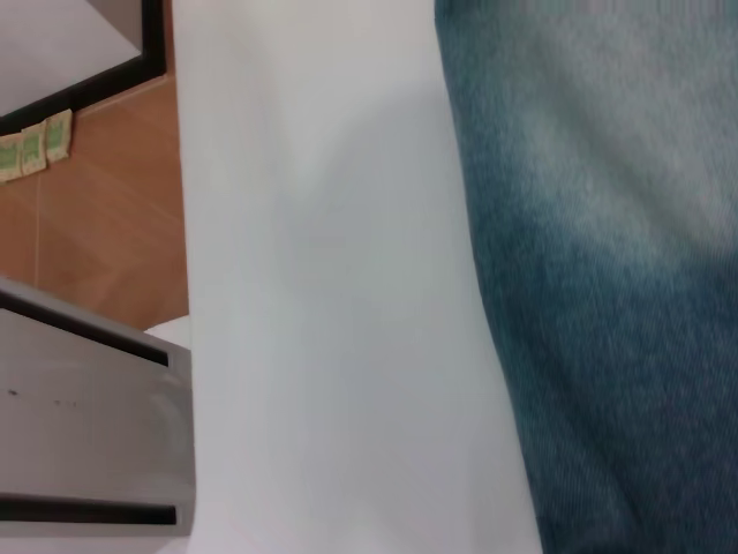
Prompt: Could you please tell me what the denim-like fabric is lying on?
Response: The denim-like fabric is lying on a smooth white surface.

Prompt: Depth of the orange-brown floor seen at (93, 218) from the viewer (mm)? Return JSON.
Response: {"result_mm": 1394}

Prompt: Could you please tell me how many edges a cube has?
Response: 12 edges

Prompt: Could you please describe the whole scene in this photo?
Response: A smooth white surface runs through the middle of the view, with faded blue denim-like fabric on the right. On the left there is an orange-brown floor, a grey piece with dark strips that looks like furniture, and a pale panel with a black edge. A few small green and cream items are on the floor beside that panel.

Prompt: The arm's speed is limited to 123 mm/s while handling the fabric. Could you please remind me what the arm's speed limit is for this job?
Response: 123 mm/s

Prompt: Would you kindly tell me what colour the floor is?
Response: The floor is orange-brown.

